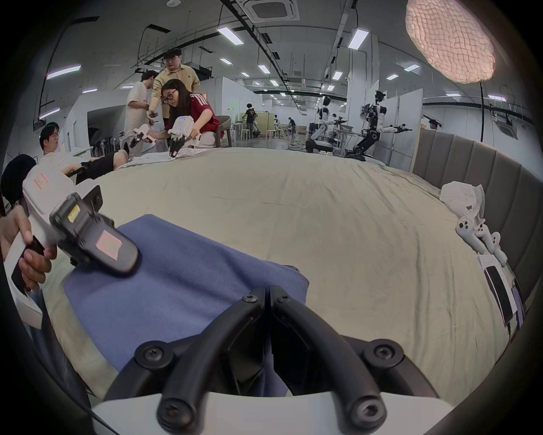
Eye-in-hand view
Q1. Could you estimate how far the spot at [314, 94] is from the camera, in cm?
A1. 534 cm from the camera.

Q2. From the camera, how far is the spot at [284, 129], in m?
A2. Estimated at 6.07 m.

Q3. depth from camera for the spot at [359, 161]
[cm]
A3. Looks like 87 cm.

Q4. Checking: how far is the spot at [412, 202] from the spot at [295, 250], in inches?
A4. Looks like 18 in.

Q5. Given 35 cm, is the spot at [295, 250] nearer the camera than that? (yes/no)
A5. yes

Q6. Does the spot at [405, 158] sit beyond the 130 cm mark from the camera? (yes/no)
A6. yes

